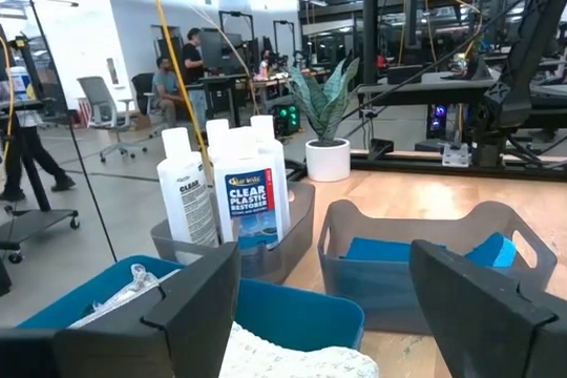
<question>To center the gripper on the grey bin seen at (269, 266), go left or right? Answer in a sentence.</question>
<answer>Compared with the jaws, the grey bin seen at (269, 266) is off to the left.</answer>
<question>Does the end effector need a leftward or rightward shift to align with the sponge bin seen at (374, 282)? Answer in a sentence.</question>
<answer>Compared with the jaws, the sponge bin seen at (374, 282) is off to the right.</answer>
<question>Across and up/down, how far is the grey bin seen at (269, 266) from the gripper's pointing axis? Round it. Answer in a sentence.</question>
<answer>The in-plane displacement from the gripper axis to the grey bin seen at (269, 266) amounts to 0.04 m left and 0.15 m down.</answer>
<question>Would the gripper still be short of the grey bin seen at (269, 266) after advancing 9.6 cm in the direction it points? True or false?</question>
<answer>true</answer>
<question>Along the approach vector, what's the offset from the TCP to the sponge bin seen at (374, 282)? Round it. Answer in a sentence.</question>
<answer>The gripper's remaining advance to be level with the sponge bin seen at (374, 282) is 0.17 m.</answer>
